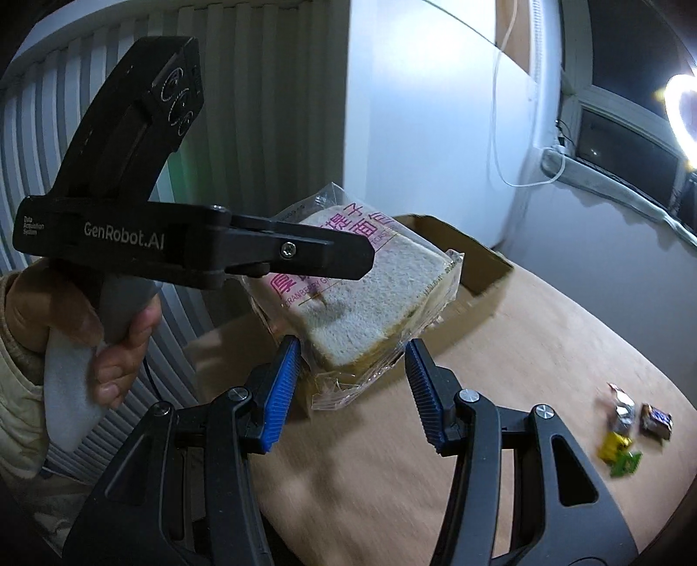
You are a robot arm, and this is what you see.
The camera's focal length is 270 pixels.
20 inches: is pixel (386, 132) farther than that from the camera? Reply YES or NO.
NO

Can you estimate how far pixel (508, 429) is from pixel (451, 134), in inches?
17.0 inches

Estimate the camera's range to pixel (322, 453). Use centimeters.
16.0 centimeters

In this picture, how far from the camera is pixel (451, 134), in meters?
0.371 meters

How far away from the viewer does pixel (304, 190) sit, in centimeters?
37.2 centimeters

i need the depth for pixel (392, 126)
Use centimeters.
29.6 centimeters

